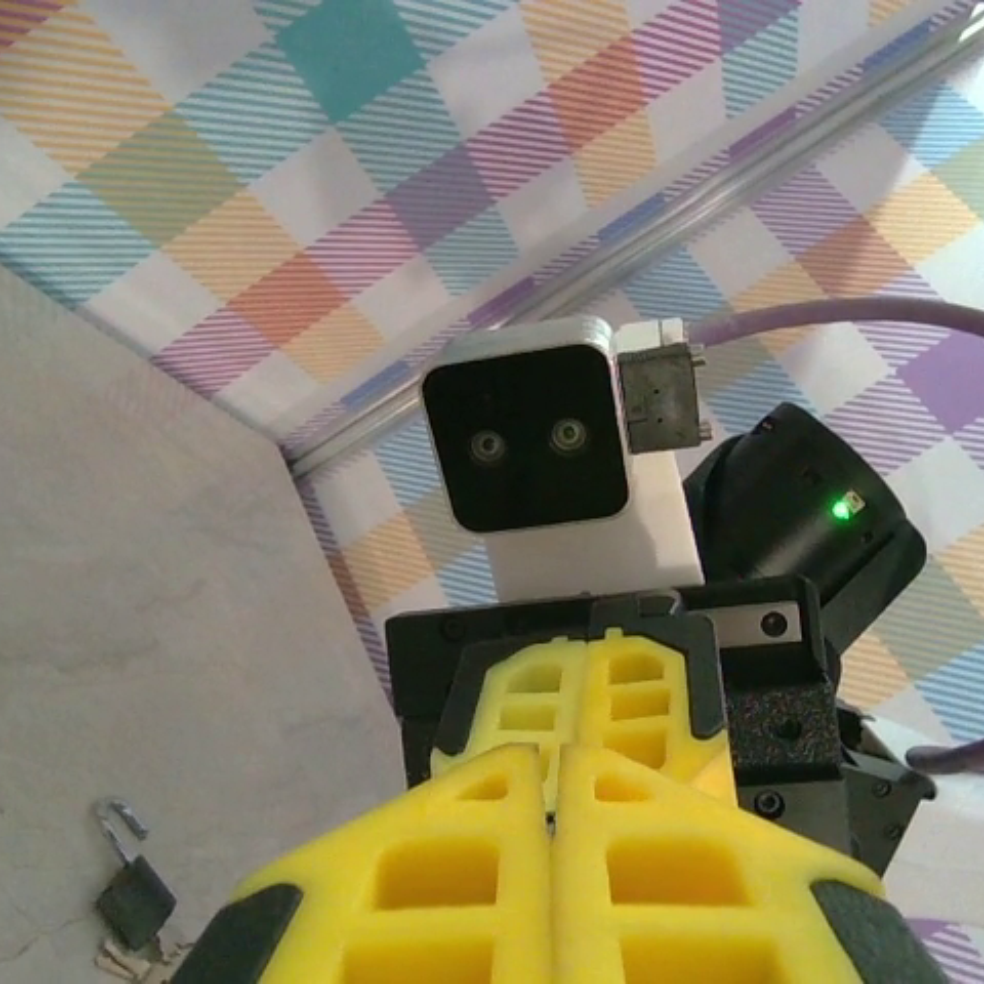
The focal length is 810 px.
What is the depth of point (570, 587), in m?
0.20
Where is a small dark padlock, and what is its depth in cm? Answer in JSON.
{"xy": [136, 903], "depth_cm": 34.6}
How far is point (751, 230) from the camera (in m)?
0.93
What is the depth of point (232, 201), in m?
0.66
